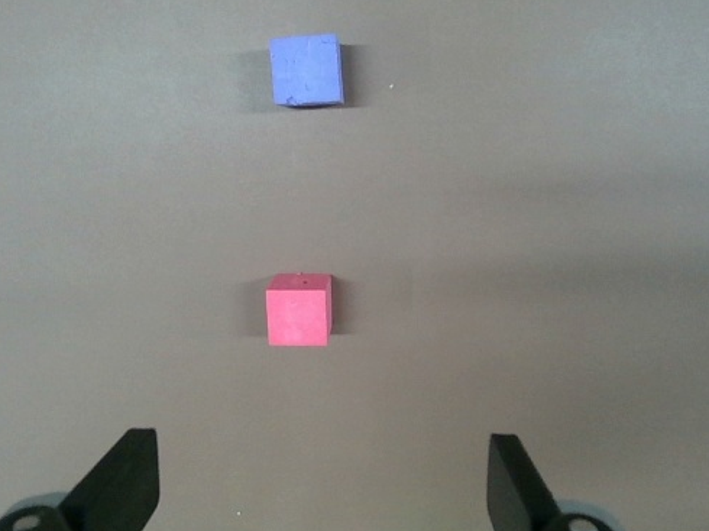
**Question:** I need the actual distance from point (653, 116) to point (465, 316), not the on-screen one. Reply in plain English.
**Answer:** About 27.8 cm.

**Question:** Quick one: depth of point (132, 313)? Reply in plain English.
**Answer:** The depth is 62.6 cm.

**Question:** Could you estimate how far point (465, 316) is from the camera? Reply in plain English.
**Answer:** Close to 61.2 cm.

**Question:** distance camera point (563, 224)
Reply in plain English.
**Answer:** Maybe 58.4 cm.

